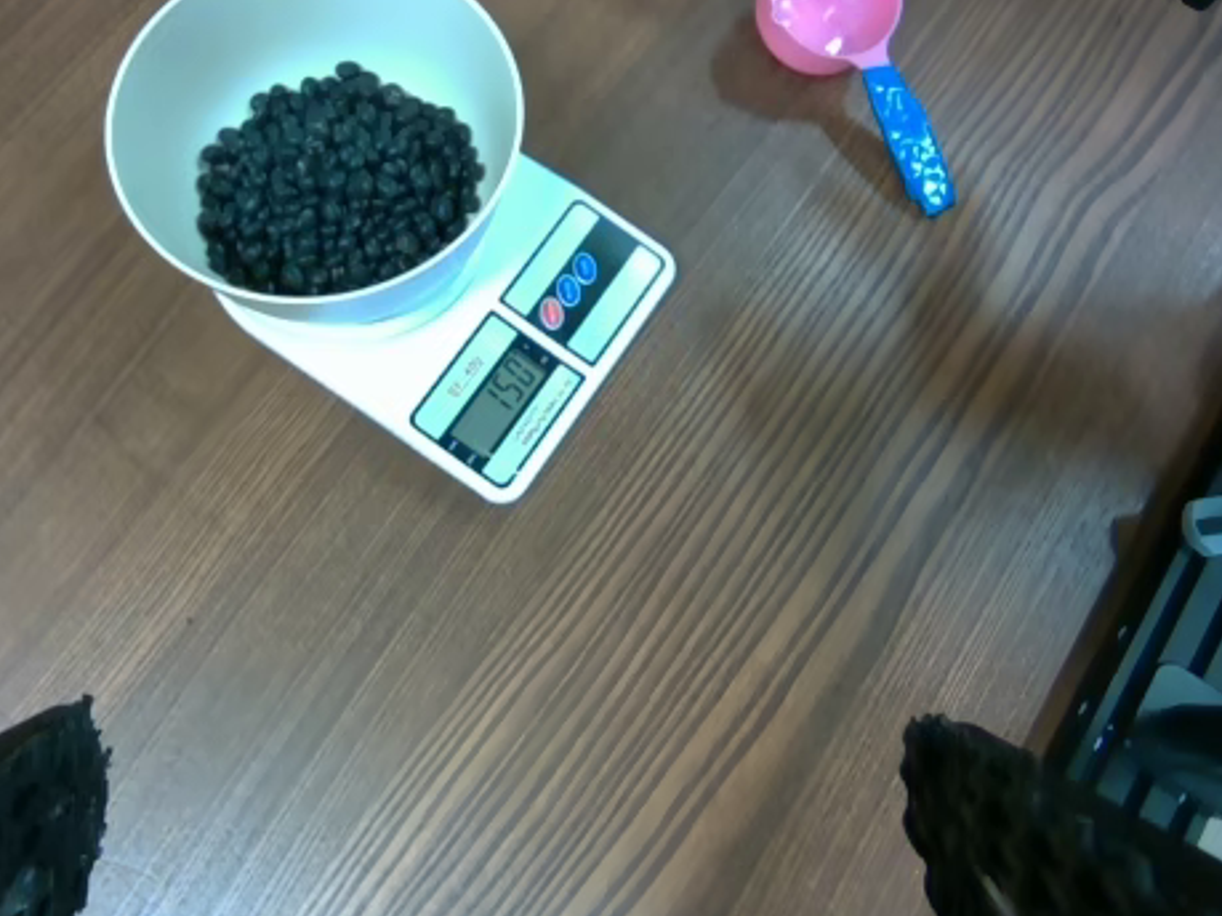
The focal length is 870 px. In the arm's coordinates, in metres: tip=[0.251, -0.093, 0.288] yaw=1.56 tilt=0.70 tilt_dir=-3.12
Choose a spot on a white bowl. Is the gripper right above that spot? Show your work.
White bowl: at (259, 27)
Going straight down, the gripper lands at: (536, 692)
Gap right in the image ≈ -0.128 m
Gap up in the image ≈ 0.289 m
Image right, in the arm's axes = (cos(yaw), sin(yaw)) = (cos(1.56), sin(1.56)) = (0.011, 1.000)
Image up, in the arm's axes = (-sin(yaw), cos(yaw)) = (-1.000, 0.011)
Move = gap right × image right + gap up × image up = -0.128 × (0.011, 1.000) + 0.289 × (-1.000, 0.011) = (-0.290, -0.125) m
Goal = tip + move = (0.251, -0.093) + (-0.290, -0.125) = (-0.039, -0.218) m
Length of the move = √((-0.290)² + (-0.125)²) = 0.316 m
Lined up (within 0.02 m)? 0.316 ≥ 0.02, so no
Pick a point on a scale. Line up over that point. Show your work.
Scale: at (477, 374)
Going straight down, the gripper lands at: (536, 692)
Gap right in the image ≈ -0.029 m
Gap up in the image ≈ 0.144 m
Image right, in the arm's axes = (cos(yaw), sin(yaw)) = (cos(1.56), sin(1.56)) = (0.011, 1.000)
Image up, in the arm's axes = (-sin(yaw), cos(yaw)) = (-1.000, 0.011)
Move = gap right × image right + gap up × image up = -0.029 × (0.011, 1.000) + 0.144 × (-1.000, 0.011) = (-0.144, -0.027) m
Goal = tip + move = (0.251, -0.093) + (-0.144, -0.027) = (0.107, -0.120) m
Length of the move = √((-0.144)² + (-0.027)²) = 0.147 m
Lined up before the move (within 0.02 m)? 0.147 ≥ 0.02, so no
